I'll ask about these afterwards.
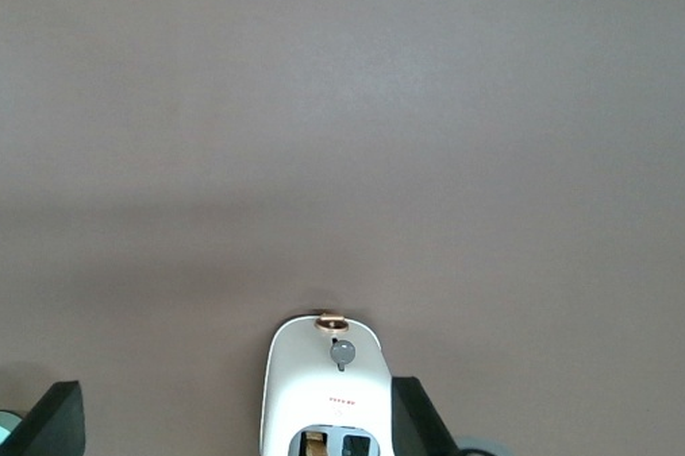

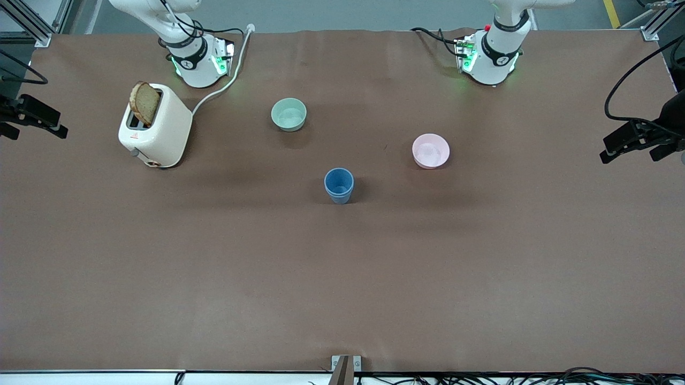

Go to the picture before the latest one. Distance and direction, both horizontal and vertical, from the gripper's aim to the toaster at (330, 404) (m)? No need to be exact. Just 0.07 metres to the right and 0.18 metres down.
